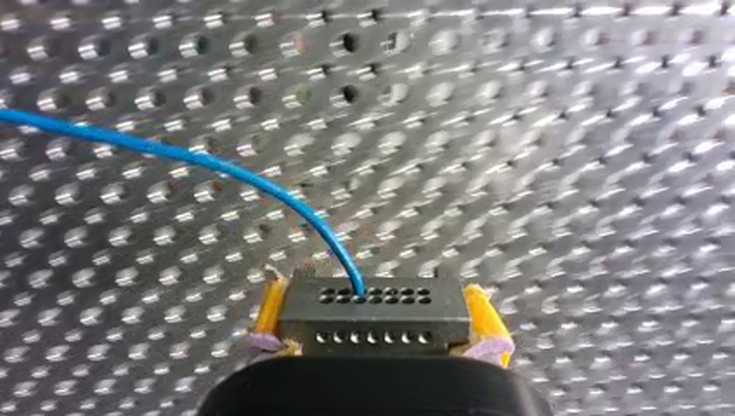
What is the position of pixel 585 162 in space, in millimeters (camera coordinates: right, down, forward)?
(93, -26, 226)

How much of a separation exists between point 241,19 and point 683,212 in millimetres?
207

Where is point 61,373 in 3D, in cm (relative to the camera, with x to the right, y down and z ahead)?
(-15.2, 7.4, 25.8)

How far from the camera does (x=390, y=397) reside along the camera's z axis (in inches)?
3.00

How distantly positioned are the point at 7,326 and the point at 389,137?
0.201 m

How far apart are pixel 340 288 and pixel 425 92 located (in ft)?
0.402

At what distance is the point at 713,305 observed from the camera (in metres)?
0.252

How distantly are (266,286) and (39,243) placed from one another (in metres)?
0.102

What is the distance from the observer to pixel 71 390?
260mm

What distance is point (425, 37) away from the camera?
20.8 centimetres

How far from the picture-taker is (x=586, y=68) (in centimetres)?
21.3

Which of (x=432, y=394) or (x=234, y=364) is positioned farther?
(x=234, y=364)

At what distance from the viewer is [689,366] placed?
0.867 ft

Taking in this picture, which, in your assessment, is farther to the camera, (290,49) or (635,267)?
(635,267)

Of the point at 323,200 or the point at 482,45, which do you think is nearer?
the point at 482,45

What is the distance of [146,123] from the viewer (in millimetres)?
217

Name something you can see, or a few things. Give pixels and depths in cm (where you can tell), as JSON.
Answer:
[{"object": "blue cable", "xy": [219, 165]}, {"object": "black connector", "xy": [373, 314], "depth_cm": 11.0}]

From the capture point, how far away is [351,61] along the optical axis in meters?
0.210
